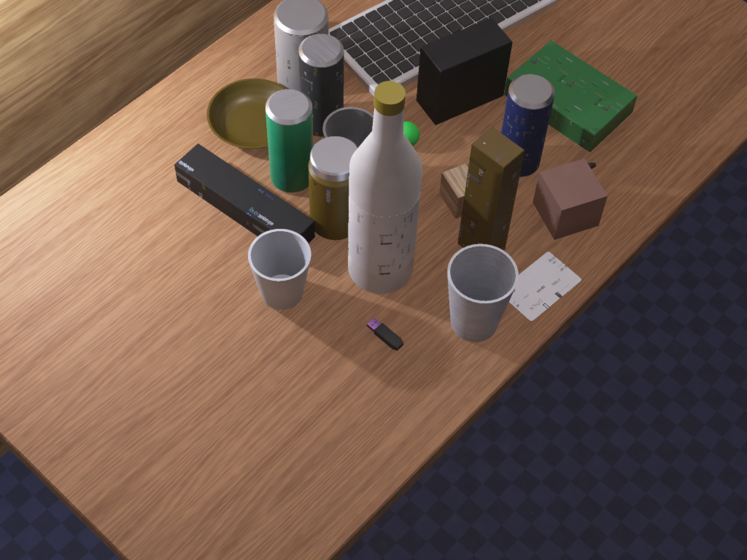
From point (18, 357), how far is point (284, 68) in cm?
47.9

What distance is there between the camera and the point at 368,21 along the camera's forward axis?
1642 mm

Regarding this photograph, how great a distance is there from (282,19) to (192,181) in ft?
0.732

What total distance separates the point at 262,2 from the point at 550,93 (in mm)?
728

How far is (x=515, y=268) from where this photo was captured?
4.373ft

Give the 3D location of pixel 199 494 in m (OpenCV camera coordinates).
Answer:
(-0.180, 0.222, 1.291)

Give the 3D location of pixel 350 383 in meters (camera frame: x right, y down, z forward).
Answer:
(-0.025, 0.114, 1.366)

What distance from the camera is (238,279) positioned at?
4.712 feet

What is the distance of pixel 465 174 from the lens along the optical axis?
1475mm

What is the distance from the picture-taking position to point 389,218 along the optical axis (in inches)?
51.47

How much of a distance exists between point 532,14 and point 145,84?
0.605 meters

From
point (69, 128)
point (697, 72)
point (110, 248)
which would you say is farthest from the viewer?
point (69, 128)

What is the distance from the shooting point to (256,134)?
1.549 meters

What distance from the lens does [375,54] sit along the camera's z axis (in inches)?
63.39

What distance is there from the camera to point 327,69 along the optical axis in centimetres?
144.9

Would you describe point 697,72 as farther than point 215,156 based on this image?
Yes

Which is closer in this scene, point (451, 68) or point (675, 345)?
point (451, 68)
